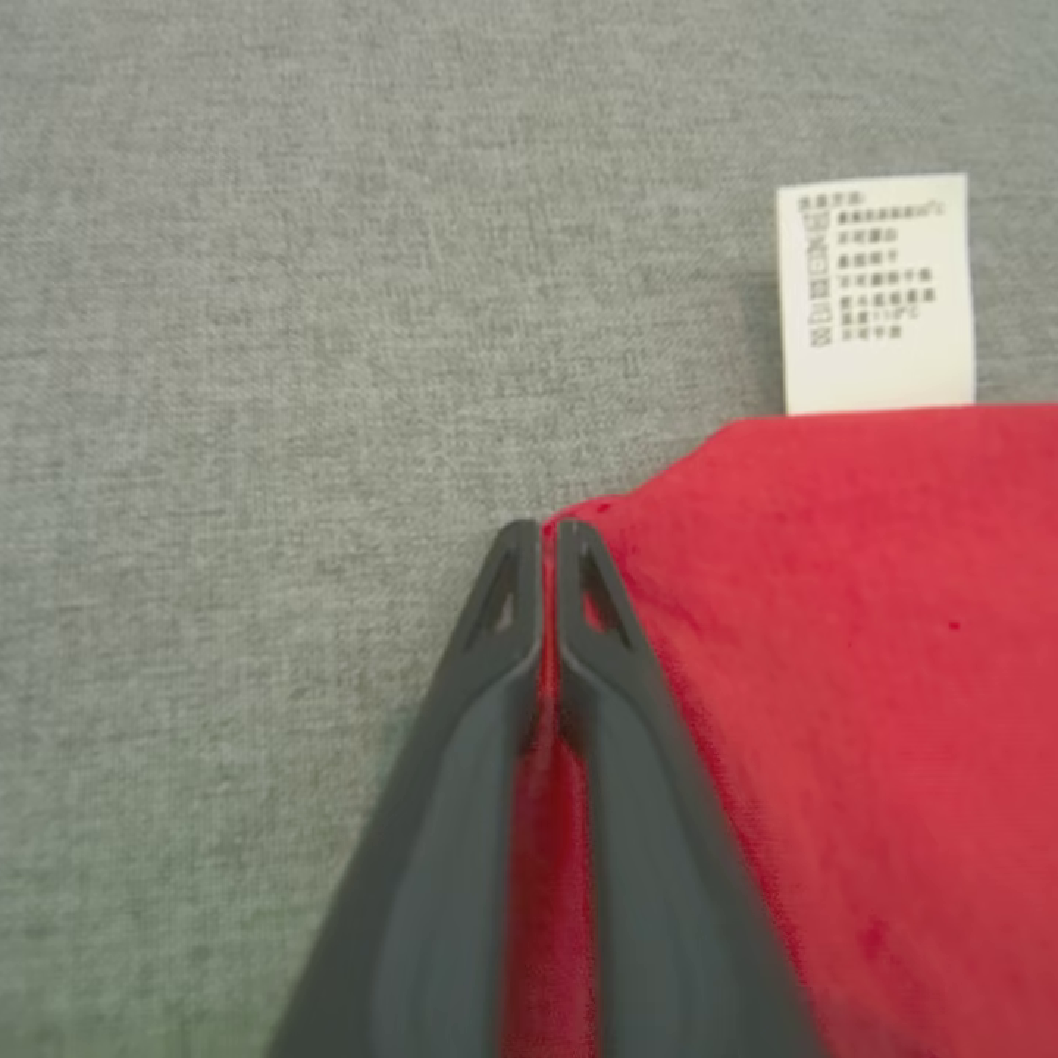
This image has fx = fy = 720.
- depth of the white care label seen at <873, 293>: 10.2 cm
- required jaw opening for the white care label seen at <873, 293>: 2.7 cm
